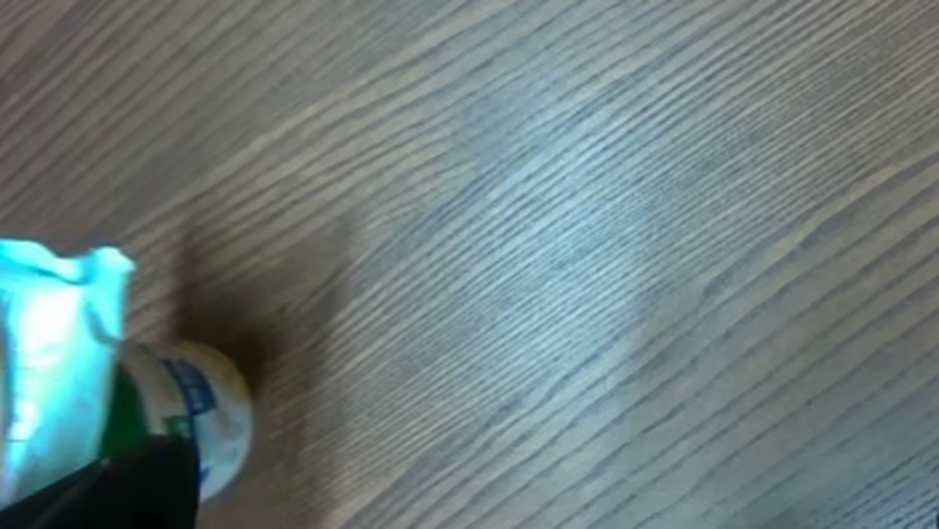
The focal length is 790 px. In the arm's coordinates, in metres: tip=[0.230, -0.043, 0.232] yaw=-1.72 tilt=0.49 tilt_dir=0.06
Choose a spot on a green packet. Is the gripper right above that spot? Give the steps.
Green packet: pixel (56, 293)
Going straight down, the gripper lands at: (637, 303)
Gap right in the image ≈ -0.154 m
Gap up in the image ≈ 0.012 m
Image right, in the arm's axes = (cos(yaw), sin(yaw)) = (cos(-1.72), sin(-1.72)) = (-0.149, -0.989)
Image up, in the arm's axes = (-sin(yaw), cos(yaw)) = (0.989, -0.149)
Move = gap right × image right + gap up × image up = -0.154 × (-0.149, -0.989) + 0.012 × (0.989, -0.149) = (0.035, 0.151) m
Target = tip + move = (0.230, -0.043) + (0.035, 0.151) = (0.265, 0.108) m
Distance to move = √(0.035² + 0.151²) = 0.155 m
Lined up (within 0.02 m)? 0.155 ≥ 0.02, so no
